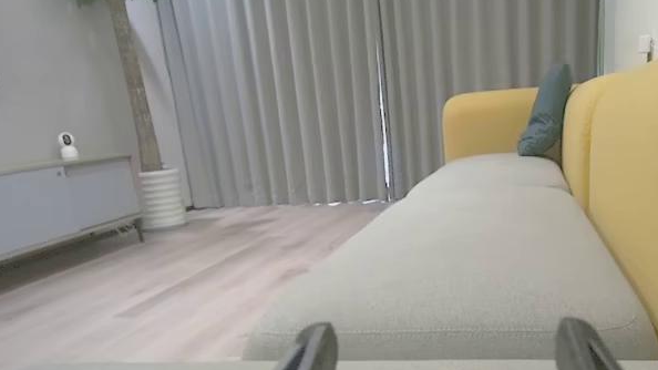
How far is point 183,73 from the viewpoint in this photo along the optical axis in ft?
14.613

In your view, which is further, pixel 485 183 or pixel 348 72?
pixel 348 72

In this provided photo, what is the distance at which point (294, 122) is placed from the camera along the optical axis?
166.41 inches

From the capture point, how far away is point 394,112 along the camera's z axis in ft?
13.106

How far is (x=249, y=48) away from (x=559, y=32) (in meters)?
2.136

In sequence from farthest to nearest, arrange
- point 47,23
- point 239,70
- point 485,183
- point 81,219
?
point 239,70, point 47,23, point 81,219, point 485,183

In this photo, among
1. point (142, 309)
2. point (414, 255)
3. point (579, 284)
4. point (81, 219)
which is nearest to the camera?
point (579, 284)

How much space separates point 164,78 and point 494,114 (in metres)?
2.565

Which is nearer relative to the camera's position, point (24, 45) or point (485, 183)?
point (485, 183)

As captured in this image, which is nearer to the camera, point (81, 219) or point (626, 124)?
point (626, 124)

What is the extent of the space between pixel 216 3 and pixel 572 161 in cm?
309.2

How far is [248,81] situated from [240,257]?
191.9 centimetres

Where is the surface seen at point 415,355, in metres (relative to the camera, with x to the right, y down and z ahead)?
(0.105, 0.211, 0.656)

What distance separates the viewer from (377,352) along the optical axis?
673 mm

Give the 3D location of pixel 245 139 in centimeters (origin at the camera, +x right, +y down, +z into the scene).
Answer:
(-59.5, -31.8, 436.4)

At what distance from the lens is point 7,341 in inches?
75.22

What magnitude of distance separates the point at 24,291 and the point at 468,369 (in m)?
2.539

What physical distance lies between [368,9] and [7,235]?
2.550 meters

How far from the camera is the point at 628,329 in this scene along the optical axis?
60.6 cm

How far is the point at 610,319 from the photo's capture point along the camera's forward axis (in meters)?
0.617

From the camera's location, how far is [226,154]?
4434mm

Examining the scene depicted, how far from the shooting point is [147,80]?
13.594 ft

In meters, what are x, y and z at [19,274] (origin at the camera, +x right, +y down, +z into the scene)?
(-1.463, 0.442, 2.871)
